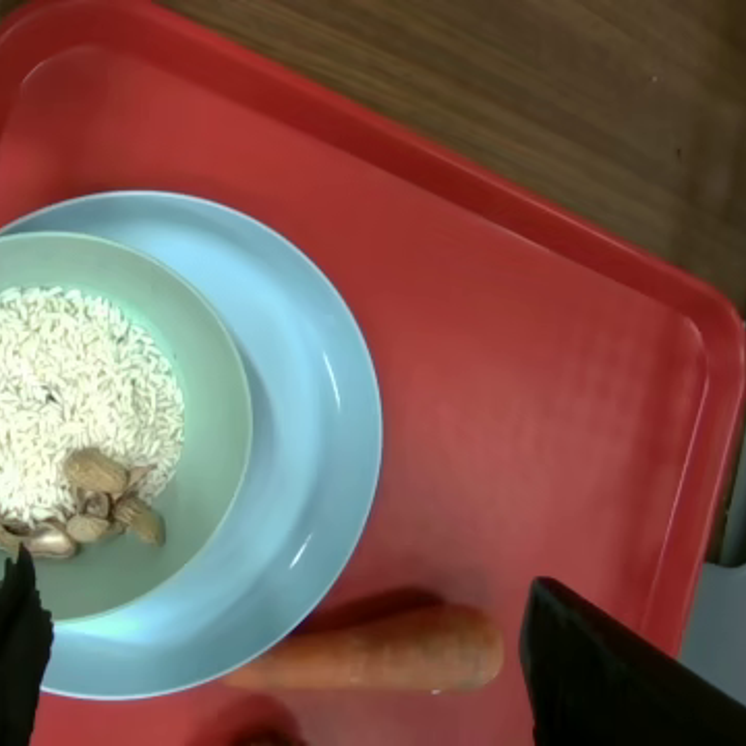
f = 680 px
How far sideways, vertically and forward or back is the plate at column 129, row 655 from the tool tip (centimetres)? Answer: left by 5.9 / down by 13.7 / forward by 11.2
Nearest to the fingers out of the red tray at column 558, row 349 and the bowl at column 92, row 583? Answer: bowl
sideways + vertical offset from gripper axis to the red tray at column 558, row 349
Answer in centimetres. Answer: right by 13.7 / down by 6.4
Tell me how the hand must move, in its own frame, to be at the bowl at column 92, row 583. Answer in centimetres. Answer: left by 6.2 / down by 8.5 / forward by 9.6
